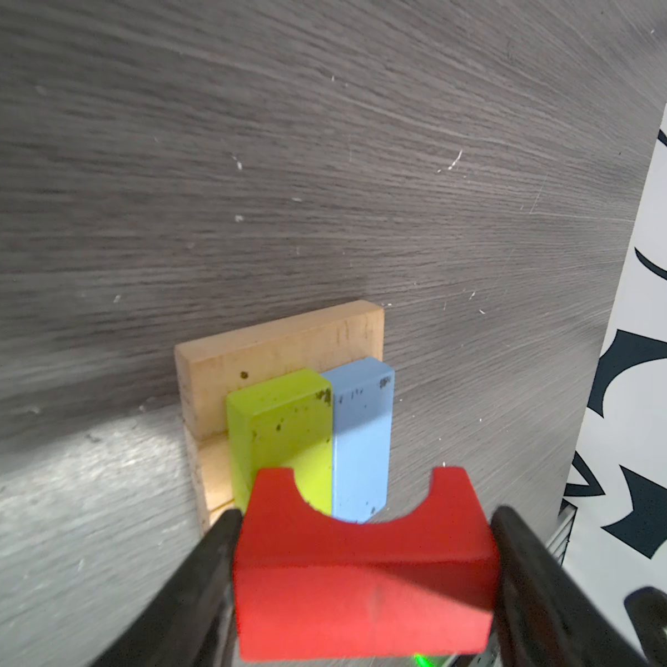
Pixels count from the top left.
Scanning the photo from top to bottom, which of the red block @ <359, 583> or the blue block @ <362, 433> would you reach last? The red block
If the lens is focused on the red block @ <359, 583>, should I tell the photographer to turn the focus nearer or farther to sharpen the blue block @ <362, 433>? Farther
